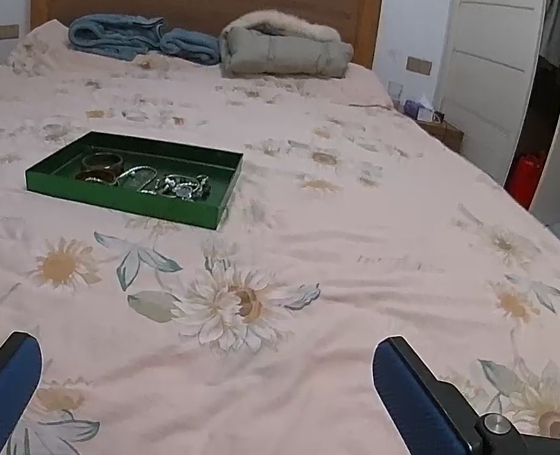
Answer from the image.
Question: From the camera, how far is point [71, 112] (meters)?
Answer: 0.871

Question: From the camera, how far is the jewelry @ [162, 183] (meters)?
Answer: 0.582

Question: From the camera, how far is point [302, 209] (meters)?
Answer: 0.590

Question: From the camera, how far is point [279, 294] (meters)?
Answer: 0.416

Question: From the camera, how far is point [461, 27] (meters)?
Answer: 1.899

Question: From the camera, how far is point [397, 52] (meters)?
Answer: 2.037

